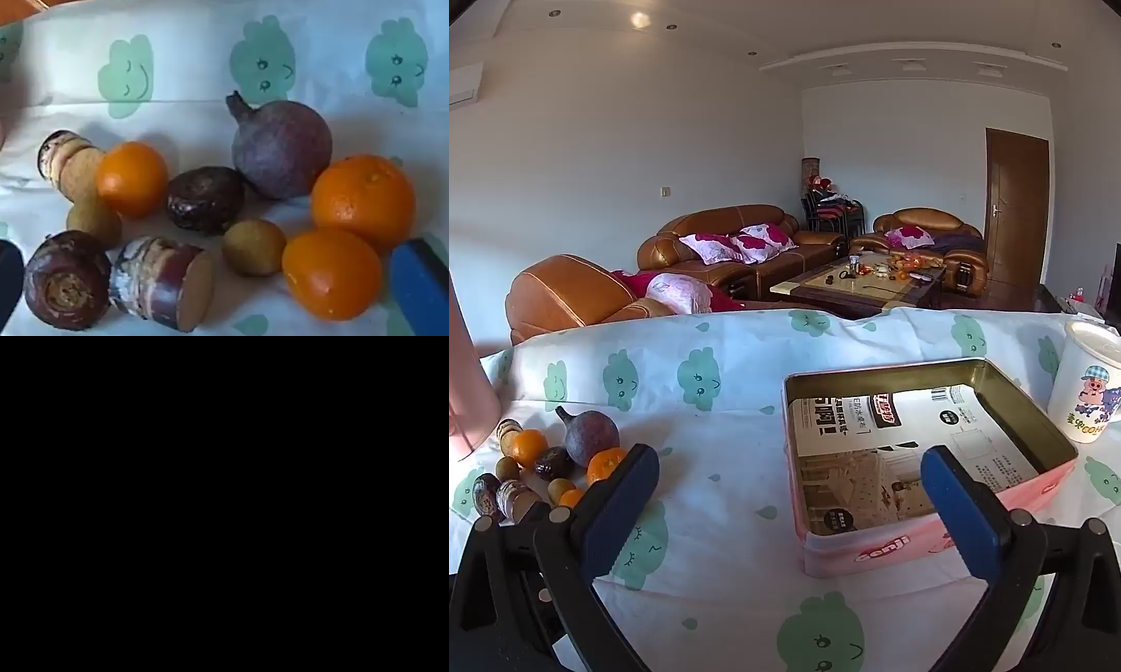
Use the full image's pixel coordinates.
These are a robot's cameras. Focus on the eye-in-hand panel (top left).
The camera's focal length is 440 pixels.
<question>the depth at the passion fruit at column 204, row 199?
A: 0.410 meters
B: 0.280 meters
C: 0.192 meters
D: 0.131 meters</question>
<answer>C</answer>
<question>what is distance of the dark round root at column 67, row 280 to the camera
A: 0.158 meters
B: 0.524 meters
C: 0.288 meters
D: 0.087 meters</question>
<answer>A</answer>
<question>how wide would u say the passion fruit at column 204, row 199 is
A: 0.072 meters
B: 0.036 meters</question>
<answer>B</answer>
